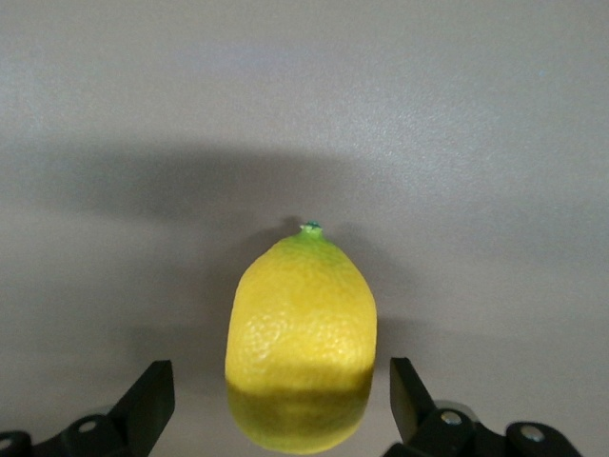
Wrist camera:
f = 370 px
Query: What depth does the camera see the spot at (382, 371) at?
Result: 181 mm
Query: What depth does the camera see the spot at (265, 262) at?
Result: 138 mm
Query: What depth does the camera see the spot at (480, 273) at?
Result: 172 mm
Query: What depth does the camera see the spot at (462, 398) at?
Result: 183 mm
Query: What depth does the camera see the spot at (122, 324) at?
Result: 178 mm
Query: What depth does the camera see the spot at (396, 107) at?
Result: 159 mm
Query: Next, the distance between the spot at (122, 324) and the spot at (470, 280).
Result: 168 mm
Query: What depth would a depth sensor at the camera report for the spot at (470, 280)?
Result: 172 mm
